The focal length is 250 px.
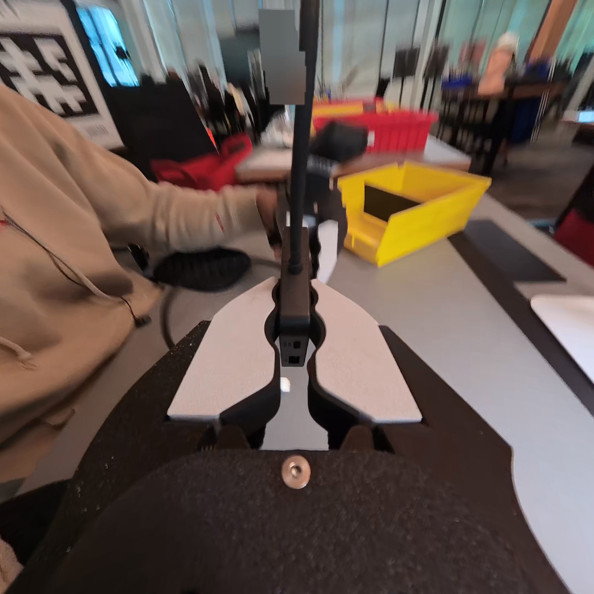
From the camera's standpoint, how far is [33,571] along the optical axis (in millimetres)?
40

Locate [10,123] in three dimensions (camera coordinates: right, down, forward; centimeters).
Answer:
(-33.6, -20.4, 29.2)

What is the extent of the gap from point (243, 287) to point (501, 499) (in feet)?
1.394

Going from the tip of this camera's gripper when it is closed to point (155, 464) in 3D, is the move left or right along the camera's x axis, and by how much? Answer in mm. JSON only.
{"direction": "left", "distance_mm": 29}

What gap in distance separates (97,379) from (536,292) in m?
0.650

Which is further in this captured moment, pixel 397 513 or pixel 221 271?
pixel 221 271

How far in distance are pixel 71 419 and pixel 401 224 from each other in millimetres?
523

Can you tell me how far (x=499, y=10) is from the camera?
4149mm

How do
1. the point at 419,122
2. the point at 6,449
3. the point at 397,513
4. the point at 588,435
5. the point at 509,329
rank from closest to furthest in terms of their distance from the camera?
the point at 397,513, the point at 588,435, the point at 6,449, the point at 509,329, the point at 419,122

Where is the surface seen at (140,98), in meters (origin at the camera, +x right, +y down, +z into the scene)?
(-0.615, -0.778, 0.978)

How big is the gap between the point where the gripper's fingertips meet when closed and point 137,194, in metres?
0.414

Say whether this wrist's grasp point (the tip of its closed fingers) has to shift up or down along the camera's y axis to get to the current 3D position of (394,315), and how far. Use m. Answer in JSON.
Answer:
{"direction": "down", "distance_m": 0.036}

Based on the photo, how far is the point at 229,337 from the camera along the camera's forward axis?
0.285ft

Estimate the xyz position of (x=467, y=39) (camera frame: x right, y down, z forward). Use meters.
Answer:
(3.046, -4.592, 4.449)

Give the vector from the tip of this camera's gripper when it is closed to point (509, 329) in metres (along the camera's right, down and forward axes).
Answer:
(0.294, 0.052, 0.200)

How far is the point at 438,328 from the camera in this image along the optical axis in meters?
0.352

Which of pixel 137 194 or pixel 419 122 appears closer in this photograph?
pixel 137 194

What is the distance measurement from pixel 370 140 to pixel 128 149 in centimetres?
76.7

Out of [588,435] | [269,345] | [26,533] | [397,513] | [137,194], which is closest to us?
[397,513]

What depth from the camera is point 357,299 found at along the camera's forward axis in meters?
0.407

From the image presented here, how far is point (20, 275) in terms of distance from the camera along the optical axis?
26.2 centimetres

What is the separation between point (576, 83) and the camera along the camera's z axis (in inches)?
154.47

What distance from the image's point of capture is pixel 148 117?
99.8 centimetres

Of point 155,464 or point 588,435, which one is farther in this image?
point 588,435

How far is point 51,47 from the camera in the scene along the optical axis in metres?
0.534

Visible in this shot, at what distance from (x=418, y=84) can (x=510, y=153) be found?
227.1cm

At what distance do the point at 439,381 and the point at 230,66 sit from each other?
629.9 cm
